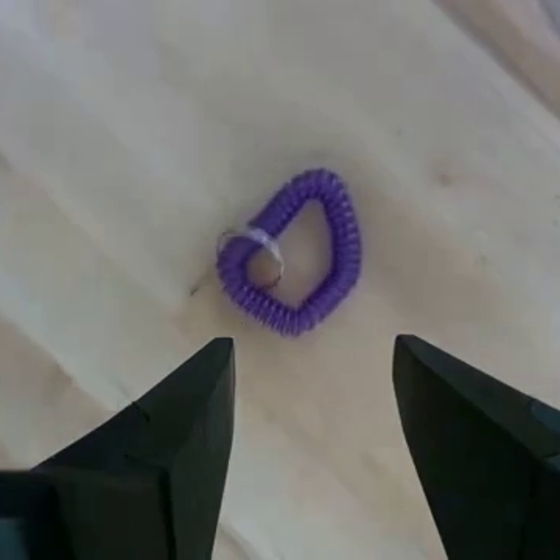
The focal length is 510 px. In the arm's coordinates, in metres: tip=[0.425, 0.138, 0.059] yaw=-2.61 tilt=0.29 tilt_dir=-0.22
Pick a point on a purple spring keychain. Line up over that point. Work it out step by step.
Purple spring keychain: pixel (293, 255)
Spot straight below the gripper: (348, 304)
Error right in the image: about -0.019 m
Error up in the image: about 0.016 m
Image right, in the arm's axes = (cos(yaw), sin(yaw)) = (cos(-2.61), sin(-2.61)) = (-0.862, -0.507)
Image up, in the arm's axes = (-sin(yaw), cos(yaw)) = (0.507, -0.862)
Move = error right * image right + error up * image up = -0.019 * (-0.862, -0.507) + 0.016 * (0.507, -0.862) = (0.024, -0.004) m
New position = tip + move = (0.425, 0.138) + (0.024, -0.004) = (0.449, 0.134) m
Distance to move = sqrt(0.024^2 + (-0.004)^2) = 0.024 m
Lined up before the move (within 0.02 m)? 0.024 >= 0.02, so no
